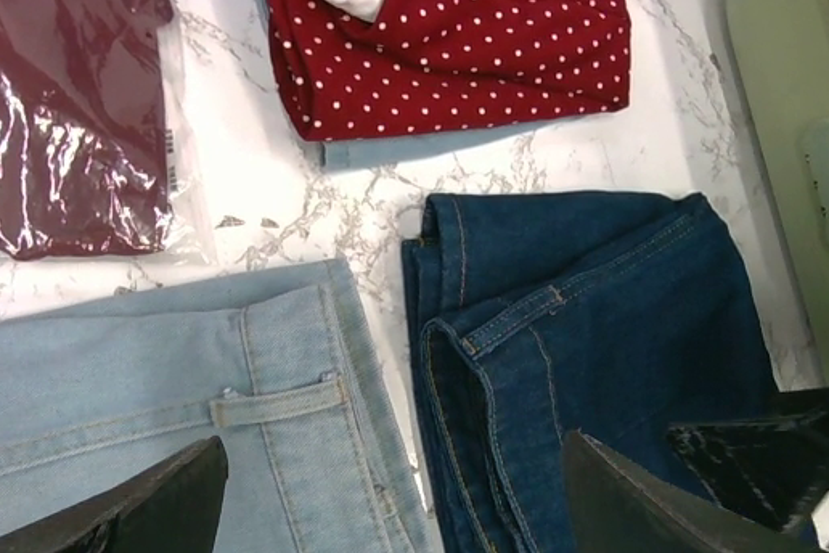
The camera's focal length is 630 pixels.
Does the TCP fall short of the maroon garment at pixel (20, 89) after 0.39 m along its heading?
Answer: No.
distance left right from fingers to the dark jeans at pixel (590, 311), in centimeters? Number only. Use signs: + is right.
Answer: +10.0
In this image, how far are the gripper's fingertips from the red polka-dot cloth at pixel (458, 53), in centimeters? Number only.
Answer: 25.0
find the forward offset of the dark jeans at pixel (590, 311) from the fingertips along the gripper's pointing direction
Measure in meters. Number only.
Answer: 0.145
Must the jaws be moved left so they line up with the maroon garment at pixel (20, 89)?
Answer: Yes.
